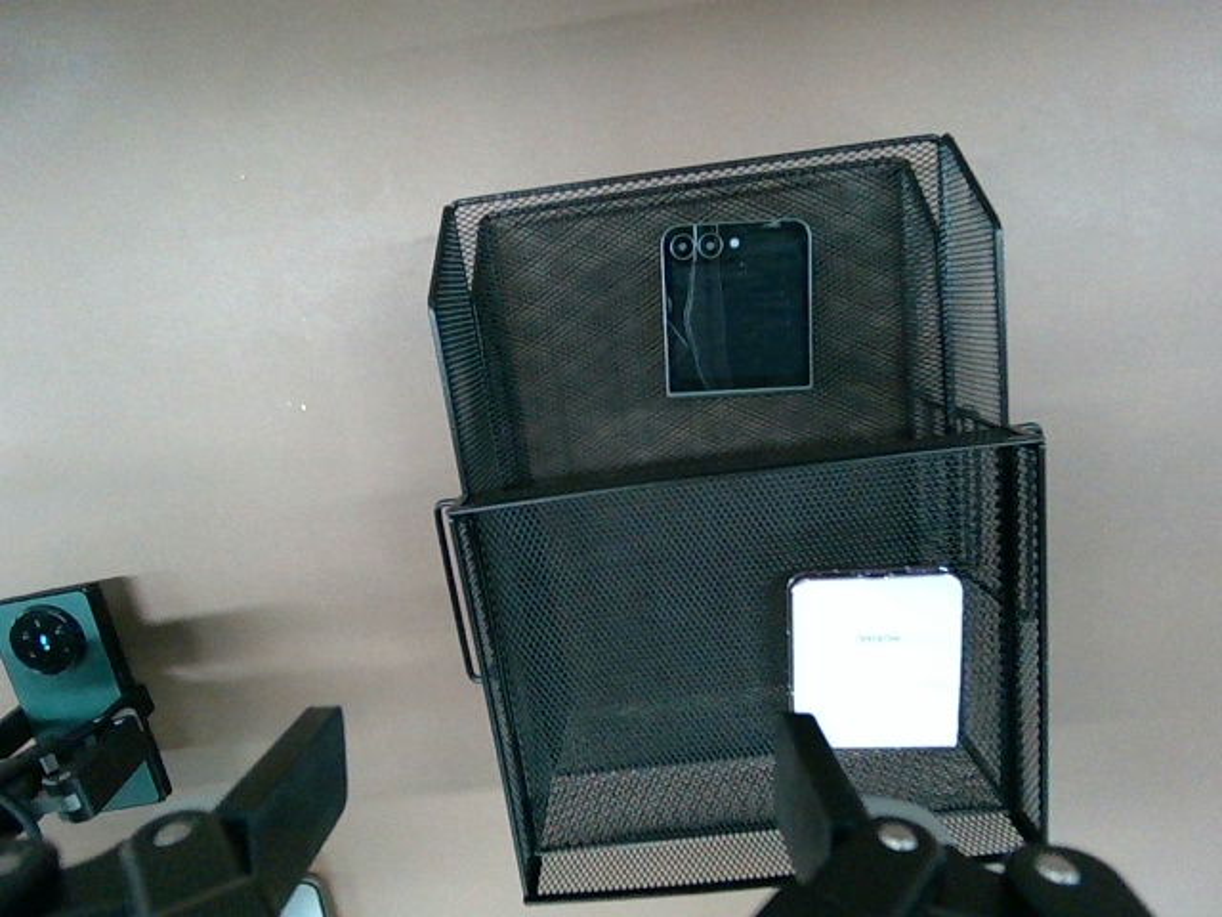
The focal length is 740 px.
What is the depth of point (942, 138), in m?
0.345
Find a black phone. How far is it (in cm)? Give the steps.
Pixel: (736, 277)
Opposite edges: (735, 222), (741, 392)
Size in pixels = sqrt((741 - 735)**2 + (392 - 222)**2) = 170 px
True size ~ 8.1 cm
Distance = focal length * true size / size in pixels = 740 * 8.1 / 170 = 35.3 cm
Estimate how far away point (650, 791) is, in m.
0.402
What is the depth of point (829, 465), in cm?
31.0
